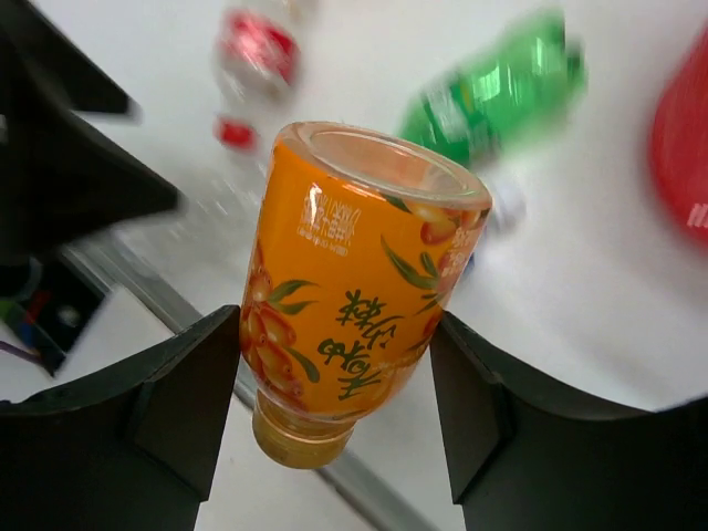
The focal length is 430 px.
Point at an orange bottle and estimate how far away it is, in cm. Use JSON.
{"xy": [372, 221], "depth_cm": 9.4}
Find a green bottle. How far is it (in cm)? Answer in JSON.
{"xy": [514, 89], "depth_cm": 25.6}
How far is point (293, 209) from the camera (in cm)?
10.1
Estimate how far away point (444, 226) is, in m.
0.098
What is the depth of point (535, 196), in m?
0.338
